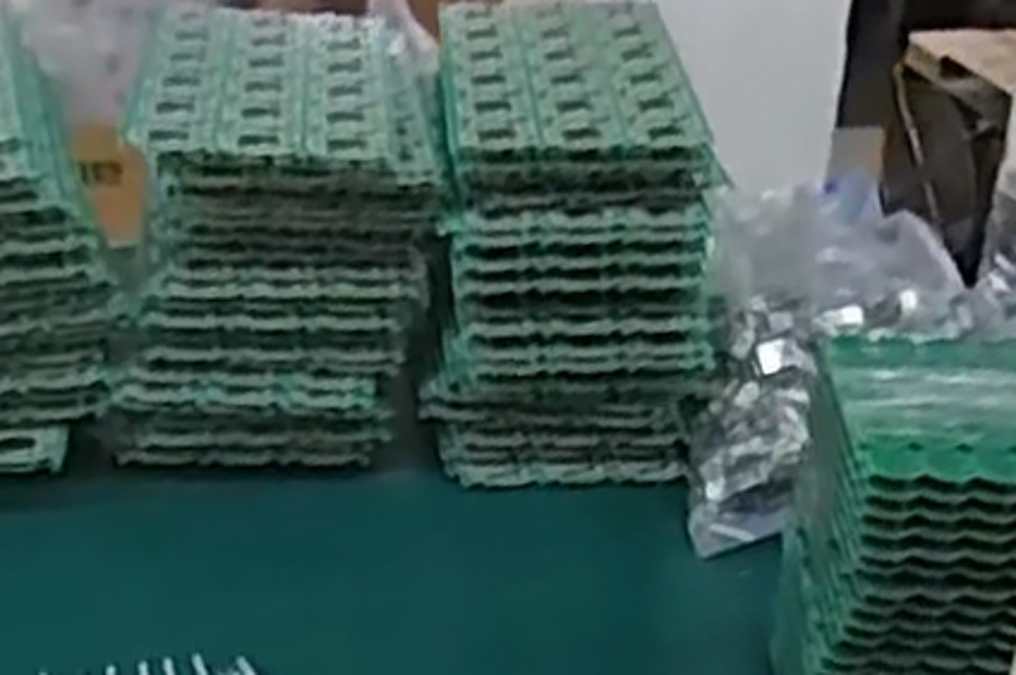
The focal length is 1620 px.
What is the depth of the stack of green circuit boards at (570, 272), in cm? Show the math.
Opposite edges: (579, 1), (558, 484)
Actual size ≈ 26.0 cm
Apparent size = √((579 - 558)² + (484 - 1)²) = 483 px
Distance = focal length · actual size / apparent size = 1620 · 26.0 / 483 = 87.2 cm
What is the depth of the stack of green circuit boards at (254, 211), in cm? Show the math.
Opposite edges: (259, 10), (259, 469)
Actual size ≈ 24.0 cm
Apparent size = 469 - 10 = 459 px
Distance = focal length · actual size / apparent size = 1620 · 24.0 / 459 = 84.7 cm
